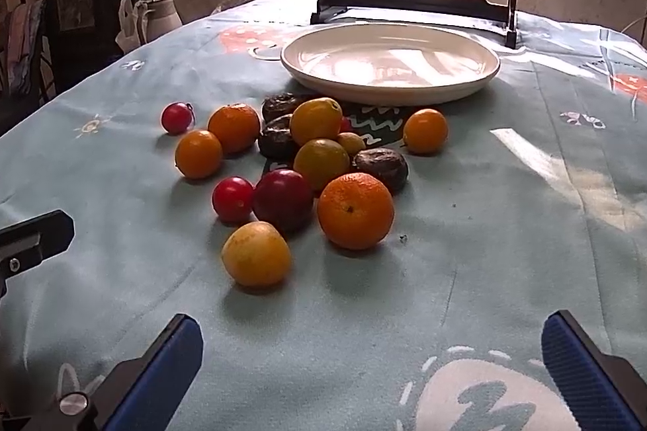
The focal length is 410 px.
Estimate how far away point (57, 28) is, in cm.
140.3
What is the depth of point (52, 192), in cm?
28.3
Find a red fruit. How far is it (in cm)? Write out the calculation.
Location: (233, 199)
Endpoints: (229, 225), (235, 176)
Size in the image = √((235 - 229)² + (225 - 176)²) = 49 px
True size ≈ 3.3 cm
Distance = focal length · true size / size in the image = 410 · 3.3 / 49 = 27.6 cm
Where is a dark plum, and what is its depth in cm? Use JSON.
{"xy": [282, 199], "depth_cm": 24.3}
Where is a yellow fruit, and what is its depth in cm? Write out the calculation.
Location: (256, 252)
Endpoints: (237, 228), (276, 286)
Size in the image = √((276 - 237)² + (286 - 228)²) = 70 px
True size ≈ 3.8 cm
Distance = focal length · true size / size in the image = 410 · 3.8 / 70 = 22.3 cm
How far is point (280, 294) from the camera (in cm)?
21.3
